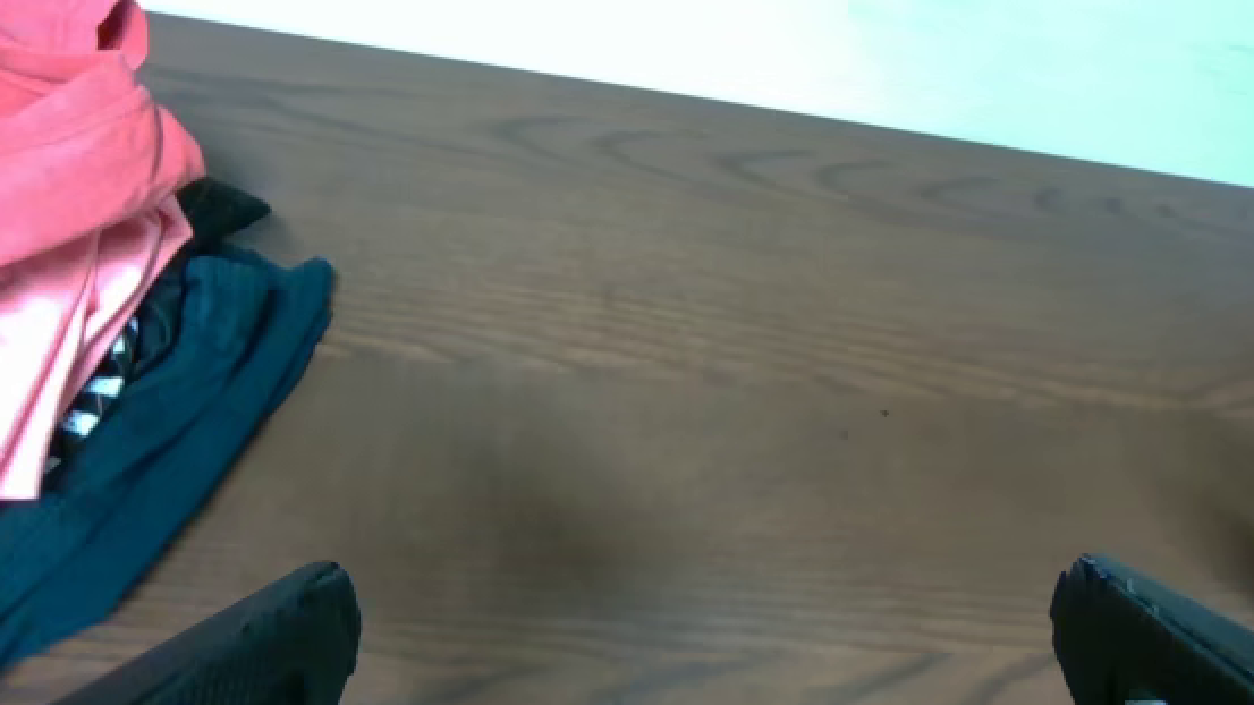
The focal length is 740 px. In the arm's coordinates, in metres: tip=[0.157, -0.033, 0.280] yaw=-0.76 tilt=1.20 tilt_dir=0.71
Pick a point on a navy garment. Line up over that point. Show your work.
Navy garment: at (71, 547)
Where the gripper would land: below the image
Gap right in the image: about -0.219 m
Gap up in the image: about 0.105 m
Image right, in the arm's axes = (cos(yaw), sin(yaw)) = (cos(-0.76), sin(-0.76)) = (0.725, -0.689)
Image up, in the arm's axes = (-sin(yaw), cos(yaw)) = (0.689, 0.725)
Move = gap right * image right + gap up * image up = -0.219 * (0.725, -0.689) + 0.105 * (0.689, 0.725) = (-0.086, 0.227) m
Goal = tip + move = (0.157, -0.033) + (-0.086, 0.227) = (0.071, 0.194) m
Distance to move = sqrt((-0.086)^2 + 0.227^2) = 0.243 m
Lined up to begin with (within 0.02 m)? 0.243 >= 0.02, so no
